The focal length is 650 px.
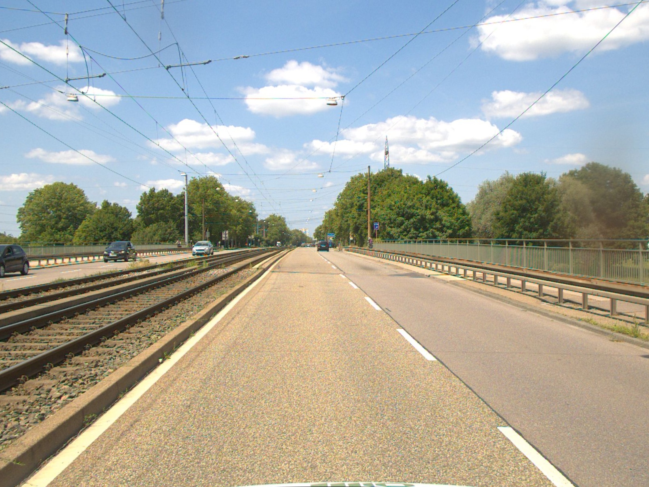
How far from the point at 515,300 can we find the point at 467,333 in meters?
6.21

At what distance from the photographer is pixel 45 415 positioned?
17.1 feet

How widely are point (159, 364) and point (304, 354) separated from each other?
193 centimetres

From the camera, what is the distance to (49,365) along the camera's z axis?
7.38m

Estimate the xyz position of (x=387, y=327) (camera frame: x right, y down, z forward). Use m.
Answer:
(1.11, 1.41, 11.59)

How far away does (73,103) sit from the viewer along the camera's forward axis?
3556cm

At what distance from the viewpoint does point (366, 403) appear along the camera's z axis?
6.20 m

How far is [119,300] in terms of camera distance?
1562 centimetres

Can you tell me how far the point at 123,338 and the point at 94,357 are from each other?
1.48m

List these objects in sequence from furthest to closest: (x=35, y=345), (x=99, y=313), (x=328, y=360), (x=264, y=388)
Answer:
(x=99, y=313)
(x=35, y=345)
(x=328, y=360)
(x=264, y=388)

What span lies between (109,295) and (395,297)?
751 cm

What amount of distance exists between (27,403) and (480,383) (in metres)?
4.50

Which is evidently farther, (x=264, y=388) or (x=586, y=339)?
(x=586, y=339)

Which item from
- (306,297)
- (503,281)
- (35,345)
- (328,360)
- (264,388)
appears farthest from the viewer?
(503,281)

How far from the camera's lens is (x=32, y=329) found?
10.5 metres

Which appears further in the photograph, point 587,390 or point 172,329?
point 172,329

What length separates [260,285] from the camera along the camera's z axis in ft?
72.4

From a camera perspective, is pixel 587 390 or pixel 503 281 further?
pixel 503 281

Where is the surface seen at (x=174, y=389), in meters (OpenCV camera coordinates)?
(-1.55, 1.44, 6.78)

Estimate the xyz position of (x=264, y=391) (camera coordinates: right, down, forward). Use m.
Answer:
(-0.62, 1.44, 6.71)

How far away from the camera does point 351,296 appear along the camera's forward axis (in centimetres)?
1762

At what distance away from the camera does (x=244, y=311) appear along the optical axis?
13.9m

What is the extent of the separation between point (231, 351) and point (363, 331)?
9.25 feet
